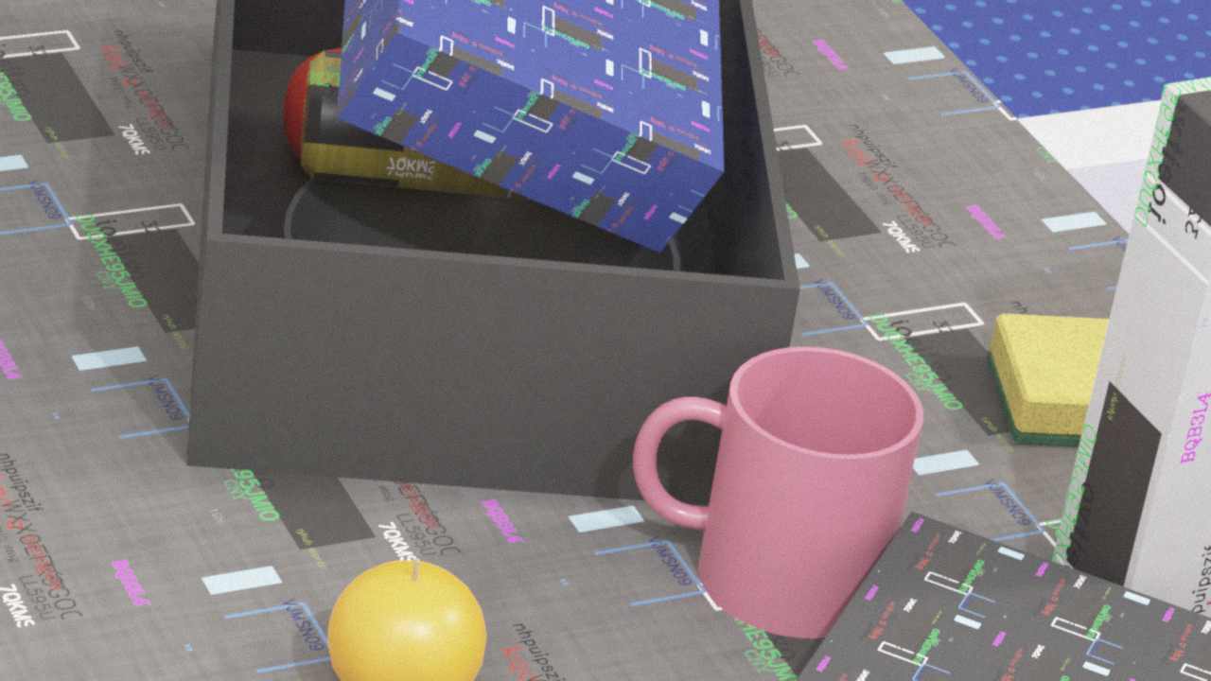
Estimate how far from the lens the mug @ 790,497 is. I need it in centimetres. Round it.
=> ~172 centimeters
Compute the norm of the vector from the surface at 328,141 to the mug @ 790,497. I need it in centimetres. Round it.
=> ~31 centimeters
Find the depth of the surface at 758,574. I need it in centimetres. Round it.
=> ~175 centimeters
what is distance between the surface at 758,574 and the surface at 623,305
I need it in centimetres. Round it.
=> ~13 centimeters
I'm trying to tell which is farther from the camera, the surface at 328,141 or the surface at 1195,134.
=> The surface at 328,141
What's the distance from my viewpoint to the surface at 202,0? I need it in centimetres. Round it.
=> ~216 centimeters
